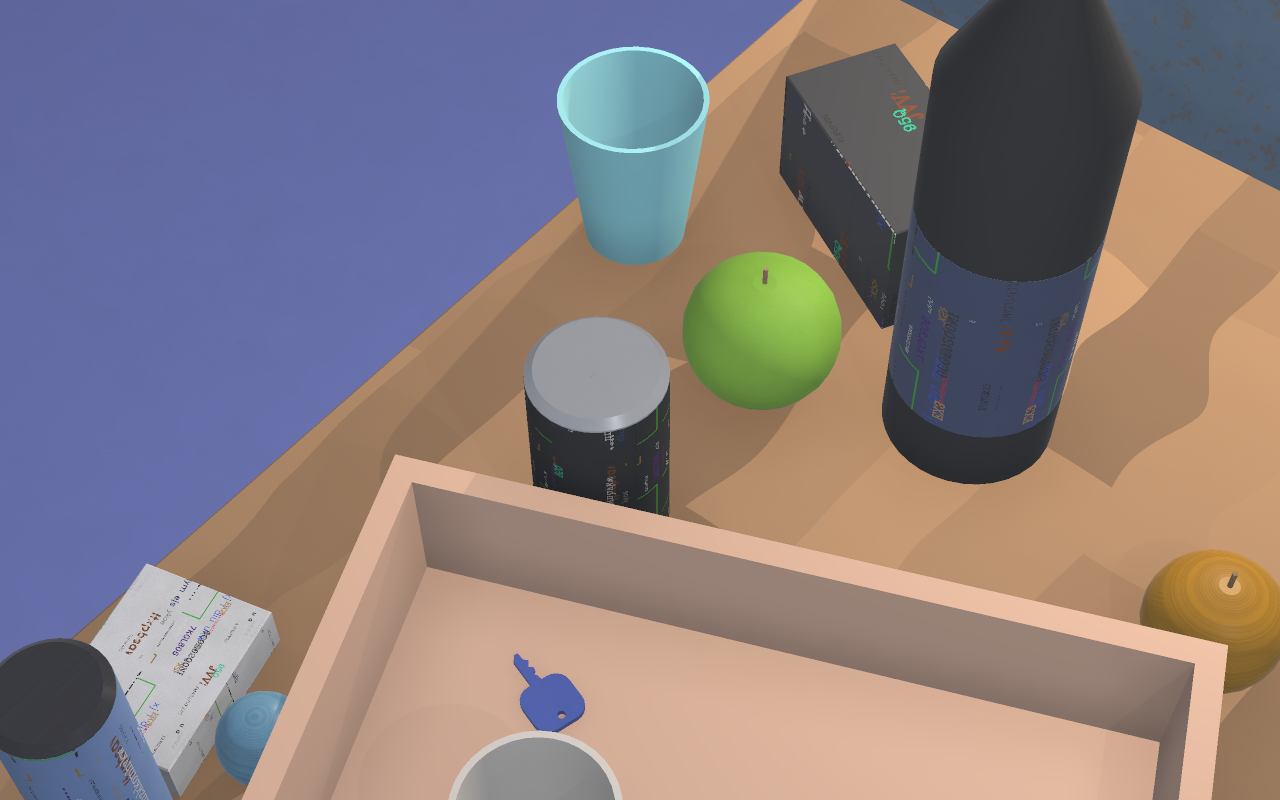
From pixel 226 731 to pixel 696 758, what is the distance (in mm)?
210

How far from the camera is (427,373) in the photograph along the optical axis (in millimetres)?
1004

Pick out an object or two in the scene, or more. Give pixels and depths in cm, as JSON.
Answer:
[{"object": "key", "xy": [549, 699], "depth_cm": 87.8}, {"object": "box", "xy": [183, 663], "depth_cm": 86.8}]

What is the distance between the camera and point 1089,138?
773 mm

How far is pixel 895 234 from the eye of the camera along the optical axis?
3.150 feet

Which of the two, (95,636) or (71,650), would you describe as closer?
(71,650)

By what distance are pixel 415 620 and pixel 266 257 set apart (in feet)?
4.850

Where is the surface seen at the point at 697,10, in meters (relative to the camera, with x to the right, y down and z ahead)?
(0.078, -0.531, 2.586)

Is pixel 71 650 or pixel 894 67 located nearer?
pixel 71 650

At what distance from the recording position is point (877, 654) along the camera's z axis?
874 mm

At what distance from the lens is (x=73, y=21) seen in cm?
258.3

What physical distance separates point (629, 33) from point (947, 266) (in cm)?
177.4

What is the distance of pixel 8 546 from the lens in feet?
6.771

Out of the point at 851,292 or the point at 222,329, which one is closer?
the point at 851,292

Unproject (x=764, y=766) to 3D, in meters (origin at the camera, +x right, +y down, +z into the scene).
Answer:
(0.056, 0.166, 0.860)

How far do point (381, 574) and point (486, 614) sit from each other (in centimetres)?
7.4

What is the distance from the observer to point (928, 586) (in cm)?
83.3

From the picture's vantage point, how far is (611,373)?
848mm
